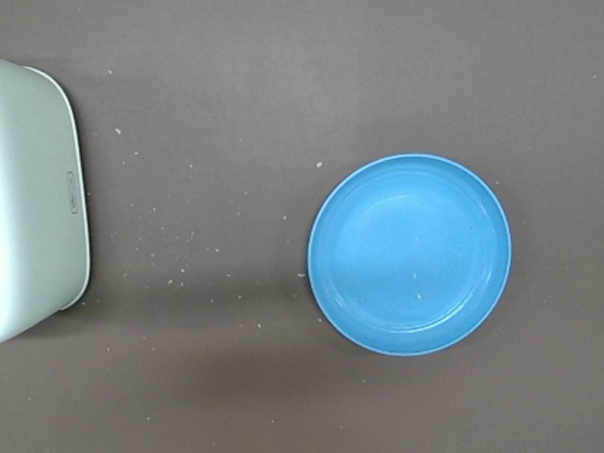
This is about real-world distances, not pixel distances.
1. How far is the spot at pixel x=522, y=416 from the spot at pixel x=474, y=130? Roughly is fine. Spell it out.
Three hundred eight millimetres.
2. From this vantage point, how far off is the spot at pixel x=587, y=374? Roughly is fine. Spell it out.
Five hundred seventy-eight millimetres.
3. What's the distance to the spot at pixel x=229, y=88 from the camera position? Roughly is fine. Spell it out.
Five hundred thirty-two millimetres.
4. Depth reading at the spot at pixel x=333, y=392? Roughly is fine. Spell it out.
Five hundred sixty-nine millimetres.
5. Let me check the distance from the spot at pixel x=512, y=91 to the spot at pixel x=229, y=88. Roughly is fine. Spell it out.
Two hundred seventy-one millimetres.
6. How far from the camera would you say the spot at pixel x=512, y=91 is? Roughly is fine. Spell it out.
Five hundred forty-four millimetres.
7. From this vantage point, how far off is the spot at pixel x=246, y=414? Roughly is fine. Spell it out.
Five hundred sixty-seven millimetres.
